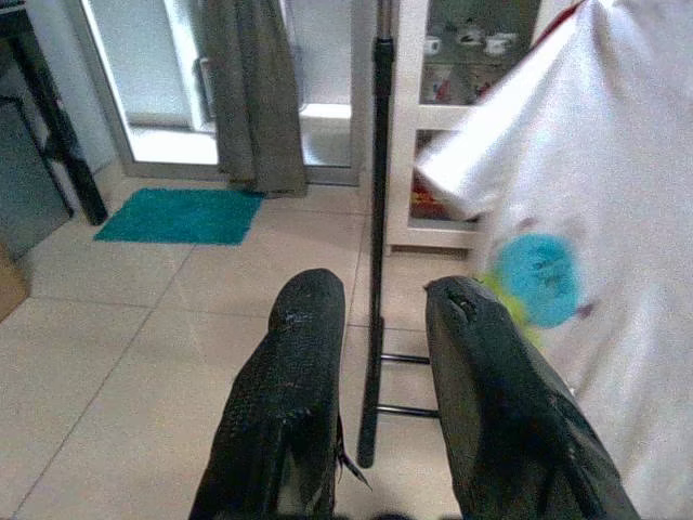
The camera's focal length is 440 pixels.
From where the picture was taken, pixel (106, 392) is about 99 cm away.
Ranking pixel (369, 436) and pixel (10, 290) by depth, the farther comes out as pixel (10, 290).
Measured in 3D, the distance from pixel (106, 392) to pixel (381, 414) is 63 cm.
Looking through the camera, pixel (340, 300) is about 9 cm away.
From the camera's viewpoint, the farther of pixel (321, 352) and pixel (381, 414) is pixel (381, 414).
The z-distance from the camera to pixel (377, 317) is 87 cm.
